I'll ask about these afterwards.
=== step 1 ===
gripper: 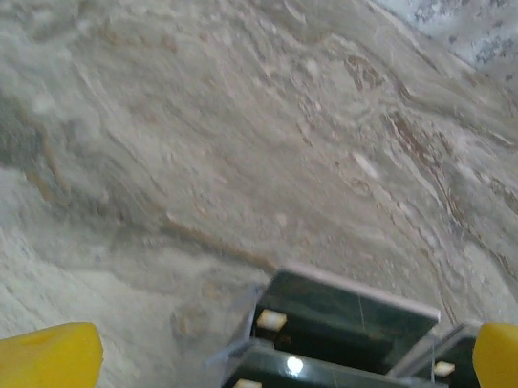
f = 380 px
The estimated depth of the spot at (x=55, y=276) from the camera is eight inches.
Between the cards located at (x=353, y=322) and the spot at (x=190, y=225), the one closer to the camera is the cards located at (x=353, y=322).
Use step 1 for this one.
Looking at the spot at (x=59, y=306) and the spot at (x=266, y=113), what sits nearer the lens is the spot at (x=59, y=306).
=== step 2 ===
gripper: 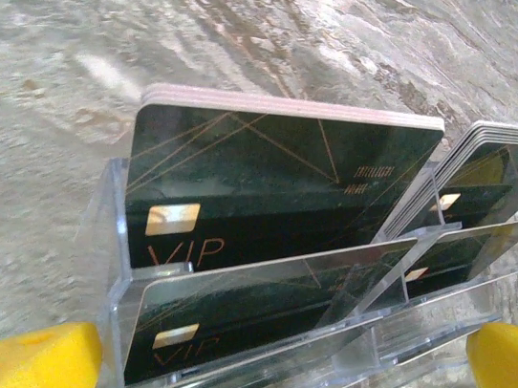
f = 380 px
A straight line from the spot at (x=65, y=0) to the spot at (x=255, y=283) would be six inches long.
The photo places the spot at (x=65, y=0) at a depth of seven inches.
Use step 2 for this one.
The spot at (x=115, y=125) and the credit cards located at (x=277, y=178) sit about four inches from each other.
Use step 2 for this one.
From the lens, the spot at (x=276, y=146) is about three inches away.
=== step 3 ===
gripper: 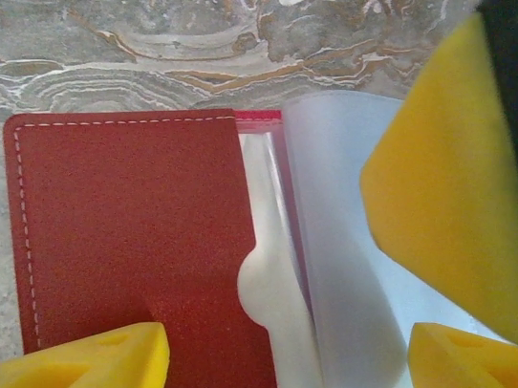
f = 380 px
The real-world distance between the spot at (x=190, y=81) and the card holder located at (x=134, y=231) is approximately two inches.
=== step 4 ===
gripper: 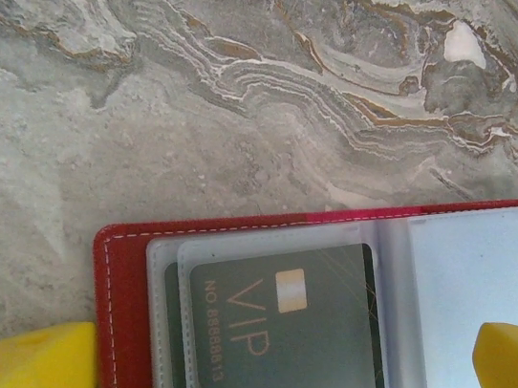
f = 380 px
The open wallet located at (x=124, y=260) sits four inches from the camera.
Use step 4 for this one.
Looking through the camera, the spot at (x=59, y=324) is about four inches away.
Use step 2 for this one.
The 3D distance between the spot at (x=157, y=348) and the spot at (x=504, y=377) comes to four inches.
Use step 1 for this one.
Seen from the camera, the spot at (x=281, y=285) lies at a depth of six inches.
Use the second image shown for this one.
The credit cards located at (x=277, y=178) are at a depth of four inches.
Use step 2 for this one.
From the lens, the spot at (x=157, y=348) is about four inches away.
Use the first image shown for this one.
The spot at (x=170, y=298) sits nine inches from the camera.
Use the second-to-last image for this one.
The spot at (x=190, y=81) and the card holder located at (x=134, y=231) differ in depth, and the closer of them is the card holder located at (x=134, y=231).
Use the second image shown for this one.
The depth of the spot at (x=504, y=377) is three inches.
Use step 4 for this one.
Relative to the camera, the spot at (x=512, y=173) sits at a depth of six inches.
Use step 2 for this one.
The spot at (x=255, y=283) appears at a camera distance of four inches.
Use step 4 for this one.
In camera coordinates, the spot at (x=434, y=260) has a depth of four inches.
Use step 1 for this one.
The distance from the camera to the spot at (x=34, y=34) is ten inches.
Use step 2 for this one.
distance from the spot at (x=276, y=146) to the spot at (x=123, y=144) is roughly four inches
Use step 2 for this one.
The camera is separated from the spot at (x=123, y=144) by seven inches.
